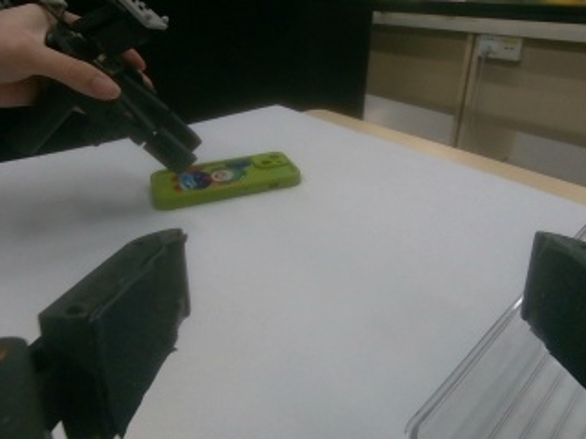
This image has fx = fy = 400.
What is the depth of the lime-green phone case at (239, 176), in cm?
40.6
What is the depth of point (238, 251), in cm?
32.1
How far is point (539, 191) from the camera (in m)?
0.412
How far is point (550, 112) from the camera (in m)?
1.518
